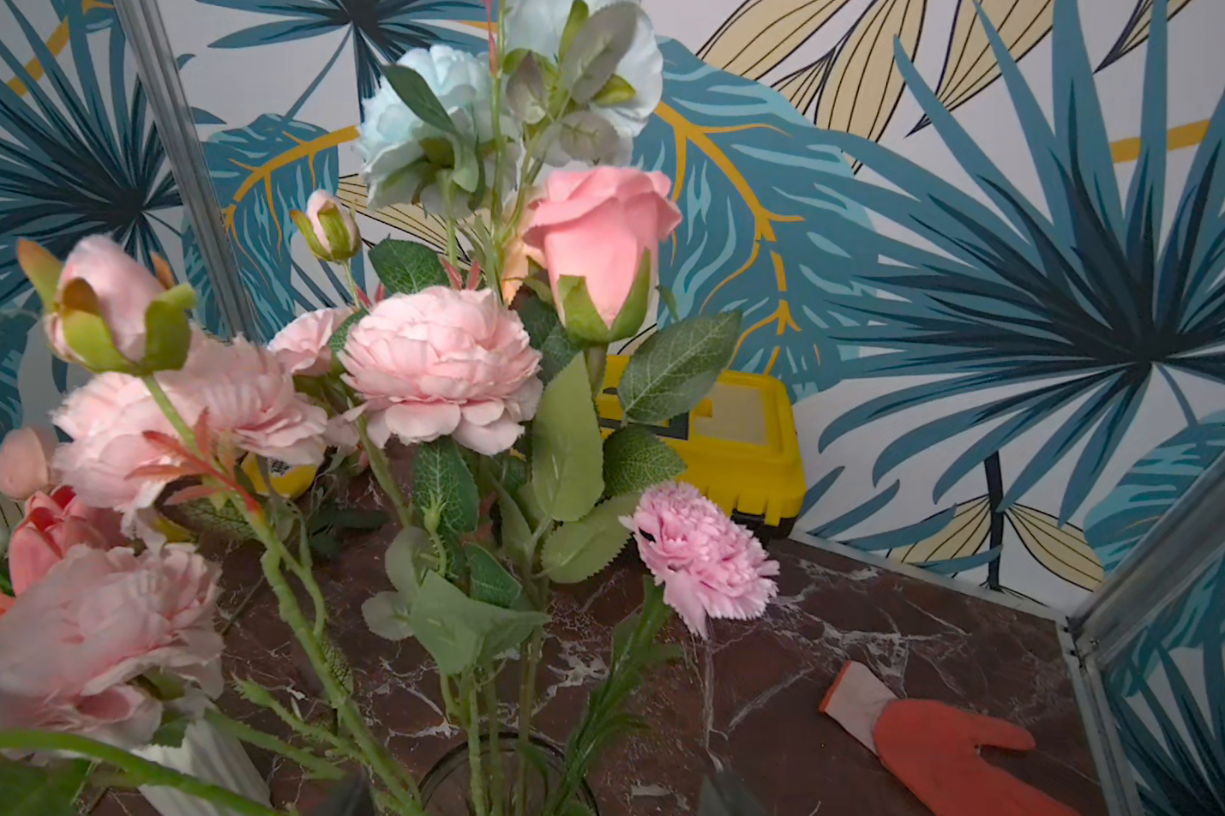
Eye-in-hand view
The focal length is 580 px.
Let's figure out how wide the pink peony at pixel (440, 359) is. 7.2 cm.
